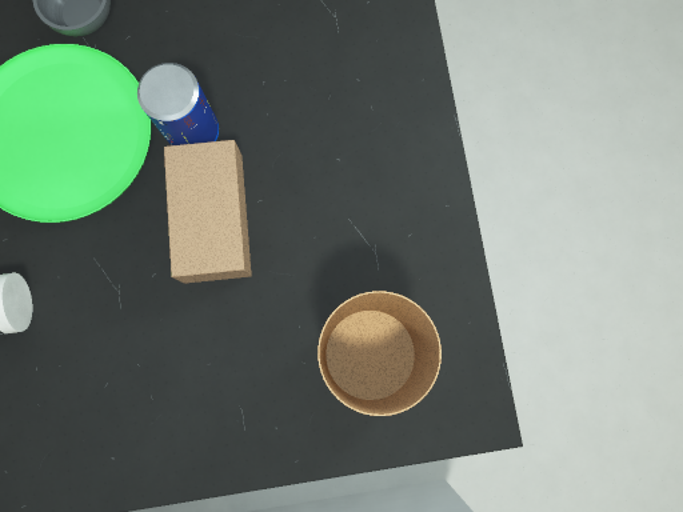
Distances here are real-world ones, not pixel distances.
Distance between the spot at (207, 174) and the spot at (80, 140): 18.9 centimetres
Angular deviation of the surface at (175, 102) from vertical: 90 deg
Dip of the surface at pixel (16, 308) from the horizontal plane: 90 deg
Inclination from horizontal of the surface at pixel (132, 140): 2 deg
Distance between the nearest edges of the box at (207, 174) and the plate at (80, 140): 3.3 centimetres
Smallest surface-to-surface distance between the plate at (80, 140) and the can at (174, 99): 1.5 centimetres
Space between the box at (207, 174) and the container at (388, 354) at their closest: 11.6 centimetres
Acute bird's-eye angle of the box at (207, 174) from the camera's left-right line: 84 deg
